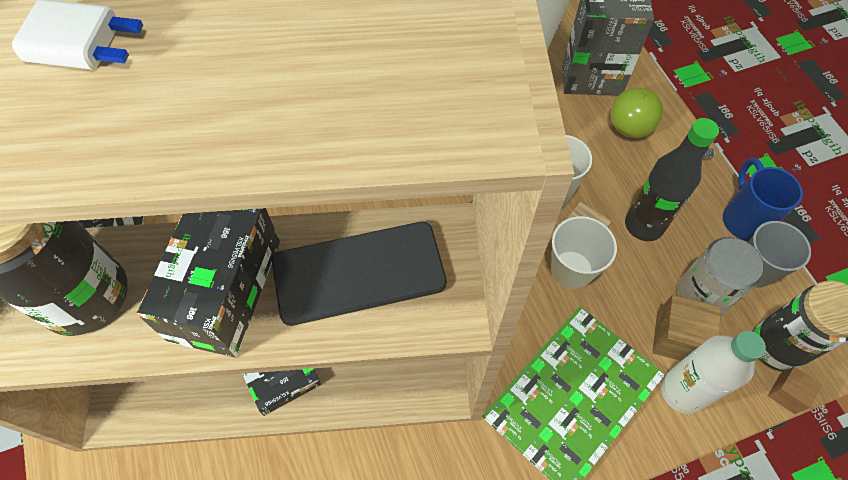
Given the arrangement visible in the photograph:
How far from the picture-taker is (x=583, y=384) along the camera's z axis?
82.6 cm

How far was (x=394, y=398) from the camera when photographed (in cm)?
81.7

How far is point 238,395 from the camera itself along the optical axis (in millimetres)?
819

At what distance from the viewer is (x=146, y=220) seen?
83.4 cm

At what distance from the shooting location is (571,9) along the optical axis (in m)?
1.16

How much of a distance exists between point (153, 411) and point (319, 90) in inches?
24.75

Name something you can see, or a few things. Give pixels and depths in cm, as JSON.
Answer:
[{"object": "box", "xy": [211, 279], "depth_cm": 51.2}, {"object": "can", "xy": [723, 273], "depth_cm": 79.4}]

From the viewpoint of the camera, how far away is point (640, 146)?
101.8 cm

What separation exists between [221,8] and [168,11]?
30 millimetres

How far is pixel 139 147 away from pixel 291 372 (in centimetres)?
52.9

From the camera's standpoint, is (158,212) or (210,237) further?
(210,237)

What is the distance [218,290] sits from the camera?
0.51 m

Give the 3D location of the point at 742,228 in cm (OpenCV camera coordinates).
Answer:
(46.1, -1.7, 92.1)

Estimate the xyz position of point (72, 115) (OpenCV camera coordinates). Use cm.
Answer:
(-18.2, -6.4, 32.9)

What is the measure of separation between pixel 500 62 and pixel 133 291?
0.42 m

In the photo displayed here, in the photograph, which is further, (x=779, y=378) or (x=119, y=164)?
(x=779, y=378)

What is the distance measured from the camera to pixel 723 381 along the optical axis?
0.70 meters

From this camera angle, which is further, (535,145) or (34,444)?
(34,444)
